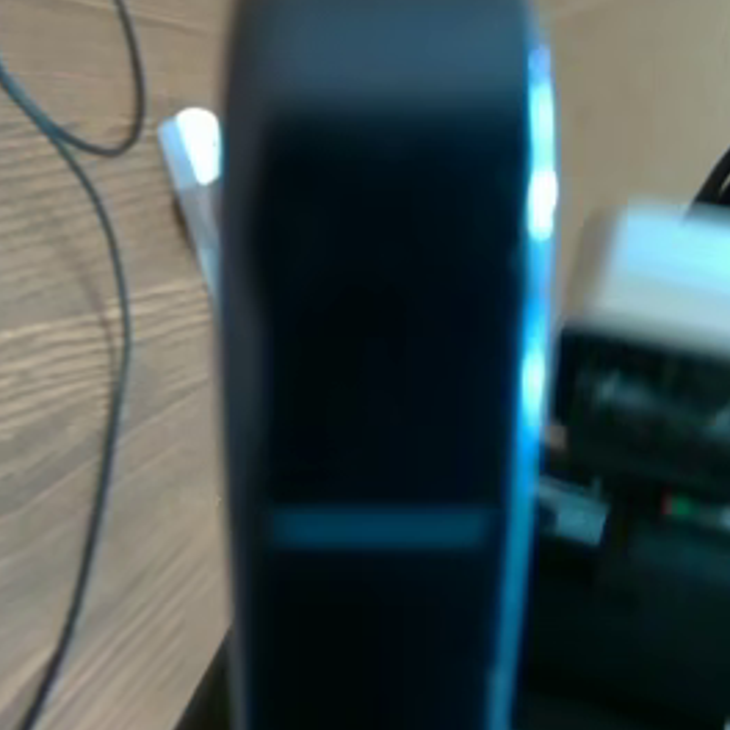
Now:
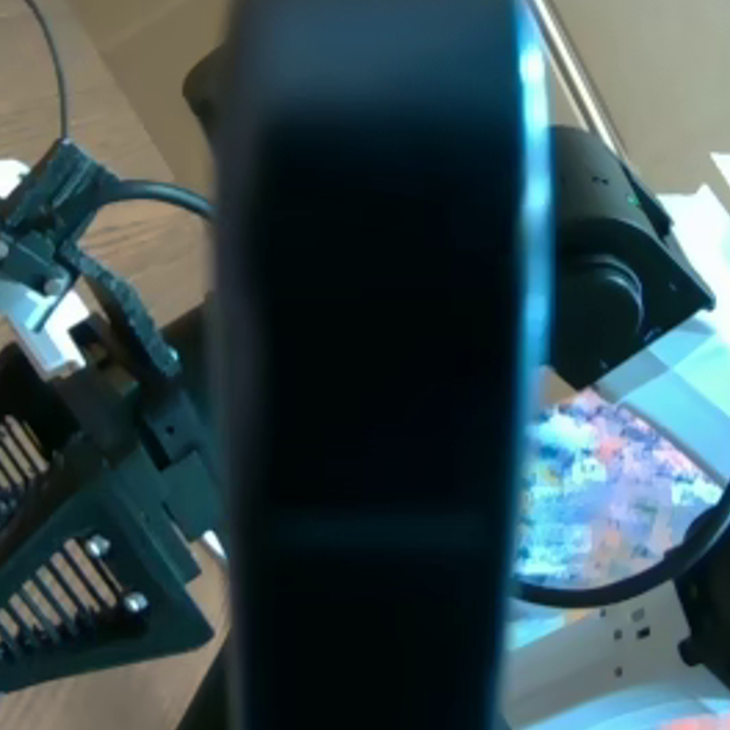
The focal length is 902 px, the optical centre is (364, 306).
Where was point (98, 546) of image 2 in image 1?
hidden
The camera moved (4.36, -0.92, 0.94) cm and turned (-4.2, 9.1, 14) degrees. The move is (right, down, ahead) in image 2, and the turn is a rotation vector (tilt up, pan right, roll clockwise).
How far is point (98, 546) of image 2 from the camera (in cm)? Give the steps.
In image 1: hidden, so can't triangulate
Estimated depth ≈ 24.6 cm
